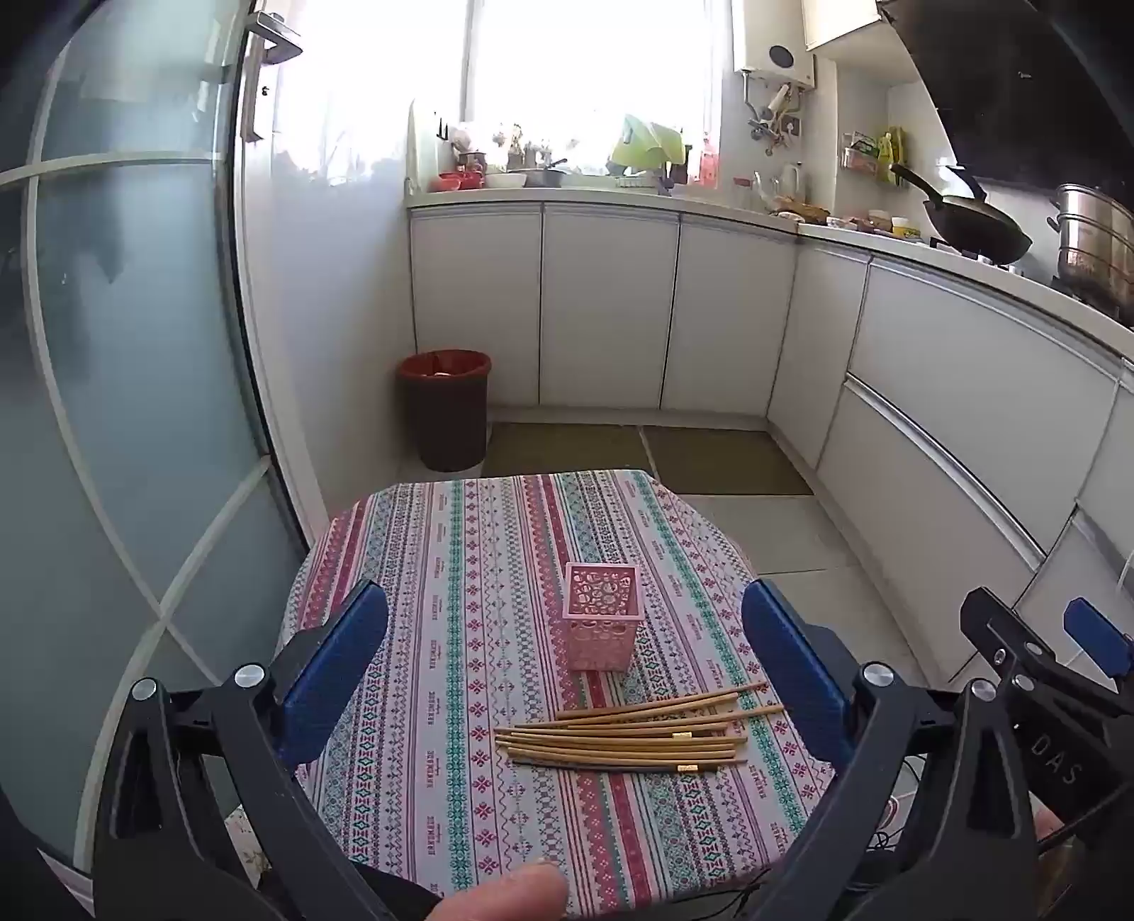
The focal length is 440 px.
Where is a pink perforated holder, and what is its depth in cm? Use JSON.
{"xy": [596, 637], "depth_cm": 40.7}
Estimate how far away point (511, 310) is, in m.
1.258
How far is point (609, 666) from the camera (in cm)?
43.4
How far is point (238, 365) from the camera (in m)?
0.378
